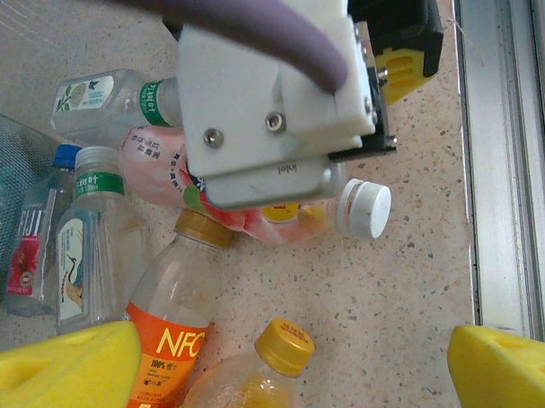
Is the blue cap on the left or right of the gripper as seen in the photo?
=> For the blue cap, it's left.
Are my fingertips within 30 centimeters of the red label at <171, 345>? Answer yes or no.
=> Yes.
if the hand moves 8 centimeters straight ahead, does it still fall short of the blue-capped bottle at <32, 273>
Answer yes or no.
=> Yes.
Measure the sideways offset of the blue-capped bottle at <32, 273> from the jaws. No need to be exact.
=> 22 centimeters left.
Along the tool's pointing axis, how far past the tip is the blue cap? No need to be exact.
=> 25 centimeters along the approach axis.
